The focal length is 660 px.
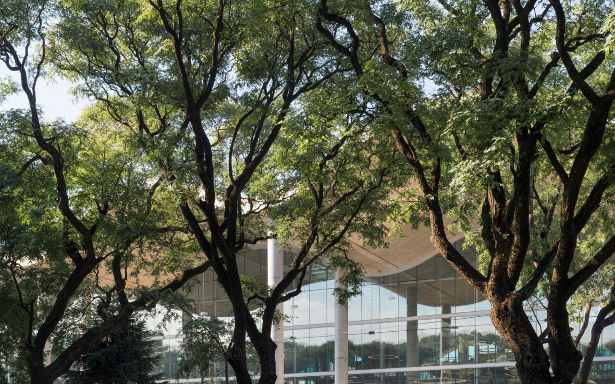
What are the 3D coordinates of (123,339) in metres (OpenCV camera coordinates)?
(-5.62, 4.51, 19.98)

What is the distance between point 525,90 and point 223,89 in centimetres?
630

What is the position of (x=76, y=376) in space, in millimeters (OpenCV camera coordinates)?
(-6859, 5488, 19484)

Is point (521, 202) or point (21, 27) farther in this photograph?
point (21, 27)

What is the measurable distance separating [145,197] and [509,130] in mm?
8853

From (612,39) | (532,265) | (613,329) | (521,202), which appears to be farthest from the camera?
(613,329)

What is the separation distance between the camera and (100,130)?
16938 millimetres

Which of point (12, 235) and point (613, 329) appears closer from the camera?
point (12, 235)

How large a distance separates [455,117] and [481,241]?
7506 millimetres

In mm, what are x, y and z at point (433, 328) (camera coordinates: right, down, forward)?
(5677, 6133, 29469)

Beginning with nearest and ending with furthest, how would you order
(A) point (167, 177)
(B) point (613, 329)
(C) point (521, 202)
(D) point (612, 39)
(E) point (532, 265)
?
(D) point (612, 39)
(C) point (521, 202)
(A) point (167, 177)
(E) point (532, 265)
(B) point (613, 329)

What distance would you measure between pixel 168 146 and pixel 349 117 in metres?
3.64

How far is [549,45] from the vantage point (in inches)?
571

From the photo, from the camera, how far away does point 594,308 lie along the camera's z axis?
83.5 ft

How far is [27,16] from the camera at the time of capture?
13.1 metres

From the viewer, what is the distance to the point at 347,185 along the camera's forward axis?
1524 cm

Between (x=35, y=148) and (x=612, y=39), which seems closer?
(x=612, y=39)

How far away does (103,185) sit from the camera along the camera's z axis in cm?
1497

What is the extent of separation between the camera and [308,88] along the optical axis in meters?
14.6

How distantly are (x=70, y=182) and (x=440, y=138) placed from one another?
9041 millimetres

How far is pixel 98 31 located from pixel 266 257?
20358 millimetres

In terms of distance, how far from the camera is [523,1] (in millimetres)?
12086

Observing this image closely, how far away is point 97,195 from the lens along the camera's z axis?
1488cm
